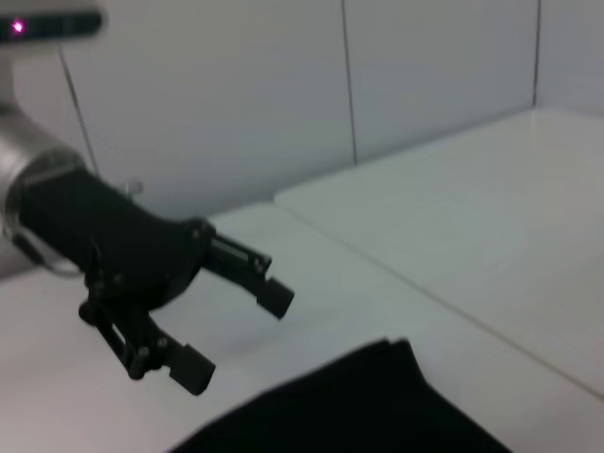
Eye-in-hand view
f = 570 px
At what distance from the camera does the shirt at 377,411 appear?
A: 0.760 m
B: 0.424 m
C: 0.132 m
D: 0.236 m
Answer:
B
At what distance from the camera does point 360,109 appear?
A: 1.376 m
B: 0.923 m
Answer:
B
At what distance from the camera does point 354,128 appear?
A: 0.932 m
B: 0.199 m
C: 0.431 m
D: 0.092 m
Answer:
A
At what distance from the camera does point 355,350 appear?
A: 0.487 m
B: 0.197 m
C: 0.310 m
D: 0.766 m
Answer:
A
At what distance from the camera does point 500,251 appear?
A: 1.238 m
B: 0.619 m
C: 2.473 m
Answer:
B
